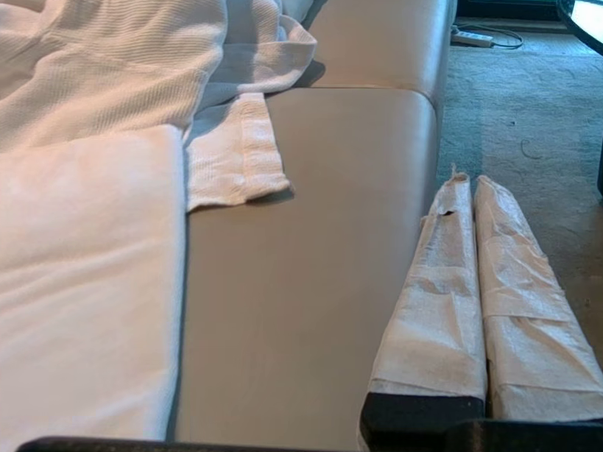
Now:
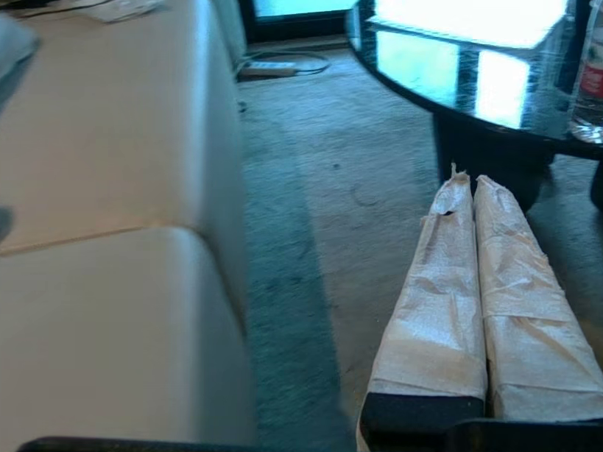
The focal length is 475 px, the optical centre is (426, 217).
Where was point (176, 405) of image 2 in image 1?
[417, 172]
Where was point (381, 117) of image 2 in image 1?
[560, 93]
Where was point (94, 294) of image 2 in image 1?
[373, 111]
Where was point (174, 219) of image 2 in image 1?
[416, 88]
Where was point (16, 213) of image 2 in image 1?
[328, 66]
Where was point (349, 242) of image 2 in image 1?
[510, 181]
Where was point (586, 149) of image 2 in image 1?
out of view
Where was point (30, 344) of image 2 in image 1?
[341, 124]
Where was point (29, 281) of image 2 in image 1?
[337, 98]
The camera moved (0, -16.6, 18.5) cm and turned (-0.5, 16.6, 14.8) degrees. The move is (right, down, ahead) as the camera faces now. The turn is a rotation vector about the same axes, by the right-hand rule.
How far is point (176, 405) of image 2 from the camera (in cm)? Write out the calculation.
In image 1: (417, 172)
Lens distortion: small
With the camera's turn undone = (417, 172) rotated by (0.5, -16.6, -14.8) degrees = (263, 188)
Disparity in y = 188 - 405 = -217 px
Pixels from centre = 188 - 217 = -29 px
Depth = (focal length × move down - pixels from centre × move ahead) / disparity = (475 × (-16.6) - (-29) × 18.5) / (-217) = (-7885 - (-536.5)) / (-217) = -7348.5 / (-217) = 33.9 cm
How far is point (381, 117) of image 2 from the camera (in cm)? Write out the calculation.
In image 1: (560, 93)
Lens distortion: small
With the camera's turn undone = (560, 93) rotated by (0.5, -16.6, -14.8) degrees = (385, 80)
Disparity in y = 80 - 117 = -37 px
Pixels from centre = 80 - 217 = -137 px
Depth = (focal length × move down - pixels from centre × move ahead) / disparity = (475 × (-16.6) - (-137) × 18.5) / (-37) = (-7885 - (-2534.5)) / (-37) = -5350.5 / (-37) = 144.6 cm
